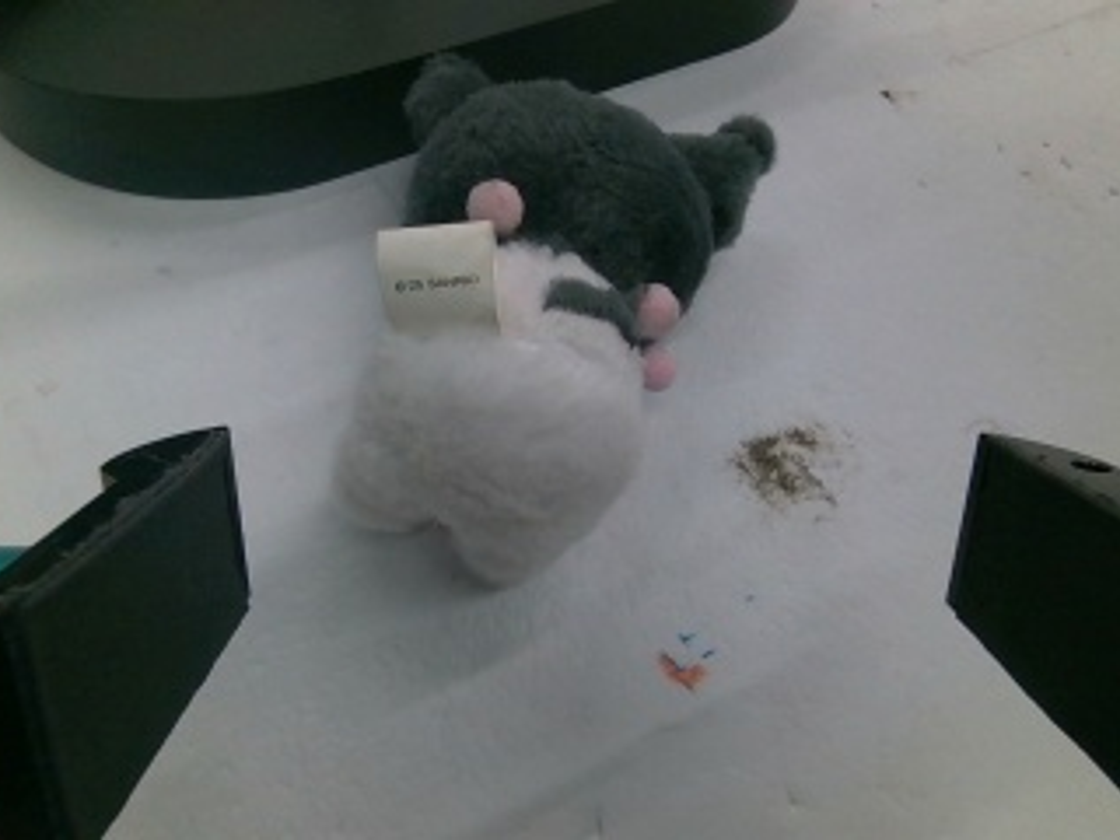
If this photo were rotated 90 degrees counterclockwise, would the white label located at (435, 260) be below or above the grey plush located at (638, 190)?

below

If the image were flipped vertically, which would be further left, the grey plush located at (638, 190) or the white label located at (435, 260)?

the white label

